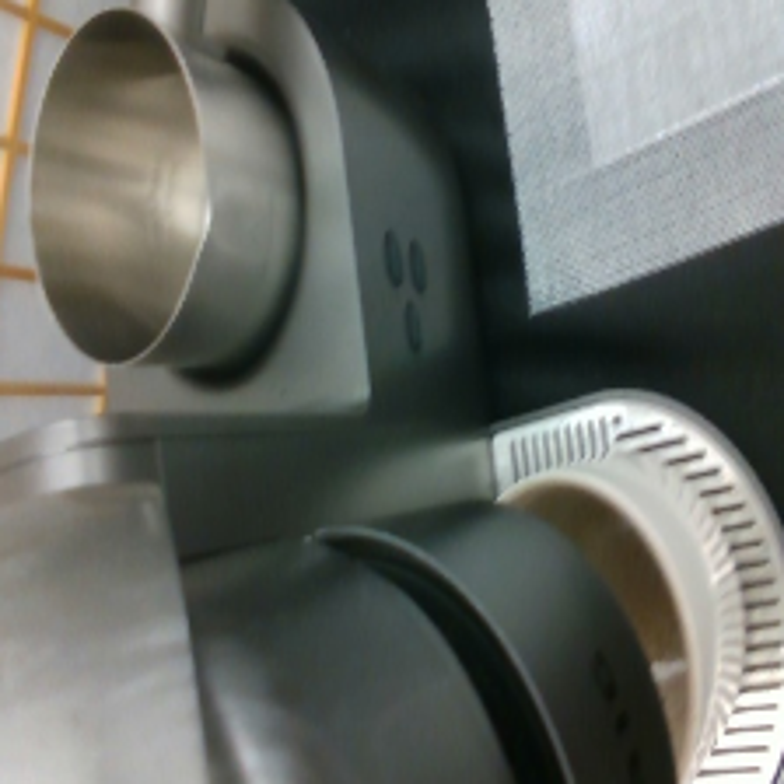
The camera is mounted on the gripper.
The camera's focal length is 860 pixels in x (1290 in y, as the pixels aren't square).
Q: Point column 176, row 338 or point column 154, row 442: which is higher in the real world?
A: point column 154, row 442
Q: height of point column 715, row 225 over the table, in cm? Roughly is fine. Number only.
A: 0
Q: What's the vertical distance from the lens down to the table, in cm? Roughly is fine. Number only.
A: 42
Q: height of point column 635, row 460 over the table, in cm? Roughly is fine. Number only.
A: 3
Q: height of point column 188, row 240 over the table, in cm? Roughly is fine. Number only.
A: 11
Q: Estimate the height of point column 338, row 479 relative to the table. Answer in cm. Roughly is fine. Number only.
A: 16
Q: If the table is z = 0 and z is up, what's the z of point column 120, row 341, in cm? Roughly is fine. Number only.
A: 15
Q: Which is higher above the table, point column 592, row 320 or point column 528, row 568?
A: point column 528, row 568
